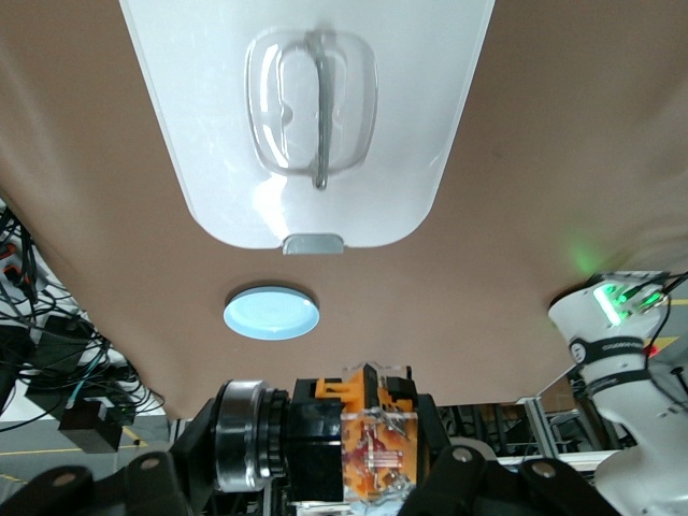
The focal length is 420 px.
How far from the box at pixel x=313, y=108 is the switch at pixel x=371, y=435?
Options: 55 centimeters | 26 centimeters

26 centimeters

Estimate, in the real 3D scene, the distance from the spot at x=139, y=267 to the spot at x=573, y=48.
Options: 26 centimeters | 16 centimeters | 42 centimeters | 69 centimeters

69 centimeters

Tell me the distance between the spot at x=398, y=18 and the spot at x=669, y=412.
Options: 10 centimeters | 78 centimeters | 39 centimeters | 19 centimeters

78 centimeters

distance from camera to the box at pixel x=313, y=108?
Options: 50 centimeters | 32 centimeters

32 centimeters

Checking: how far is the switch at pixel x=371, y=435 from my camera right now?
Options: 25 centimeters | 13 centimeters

13 centimeters

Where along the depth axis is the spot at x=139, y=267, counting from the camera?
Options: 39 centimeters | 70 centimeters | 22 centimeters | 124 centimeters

70 centimeters

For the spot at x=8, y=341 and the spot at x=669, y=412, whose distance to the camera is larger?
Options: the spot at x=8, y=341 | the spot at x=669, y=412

the spot at x=8, y=341

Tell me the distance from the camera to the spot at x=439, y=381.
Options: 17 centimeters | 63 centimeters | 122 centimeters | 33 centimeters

122 centimeters

